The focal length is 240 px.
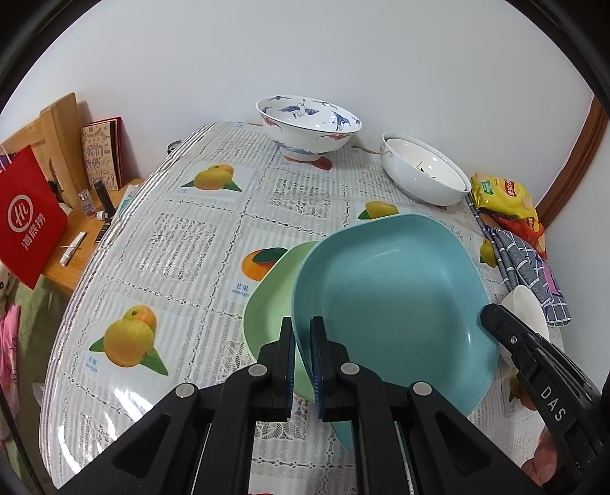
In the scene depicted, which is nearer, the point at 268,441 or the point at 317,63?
the point at 268,441

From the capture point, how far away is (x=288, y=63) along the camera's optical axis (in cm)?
33.0

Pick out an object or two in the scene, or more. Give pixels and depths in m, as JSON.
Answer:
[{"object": "square teal plastic plate", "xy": [389, 301], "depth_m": 0.145}, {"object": "pale green square plate", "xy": [267, 316], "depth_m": 0.185}]

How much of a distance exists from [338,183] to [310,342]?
0.292 meters

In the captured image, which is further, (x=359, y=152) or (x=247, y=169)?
(x=359, y=152)

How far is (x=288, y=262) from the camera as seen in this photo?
203 mm

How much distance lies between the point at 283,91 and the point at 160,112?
304 mm

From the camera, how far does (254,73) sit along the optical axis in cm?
34.6

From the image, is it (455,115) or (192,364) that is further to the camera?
(455,115)

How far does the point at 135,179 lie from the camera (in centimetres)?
53.1

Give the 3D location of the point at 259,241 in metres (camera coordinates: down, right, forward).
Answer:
(-0.026, -0.045, 0.252)

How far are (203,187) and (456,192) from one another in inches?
15.01

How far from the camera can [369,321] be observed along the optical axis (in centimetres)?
13.9

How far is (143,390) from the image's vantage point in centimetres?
14.1

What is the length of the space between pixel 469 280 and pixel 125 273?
0.314 m

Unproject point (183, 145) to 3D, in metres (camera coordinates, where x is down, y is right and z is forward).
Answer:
(-0.216, -0.212, 0.346)

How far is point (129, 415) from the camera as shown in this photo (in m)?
0.123

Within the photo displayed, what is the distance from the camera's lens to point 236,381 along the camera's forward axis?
0.069m
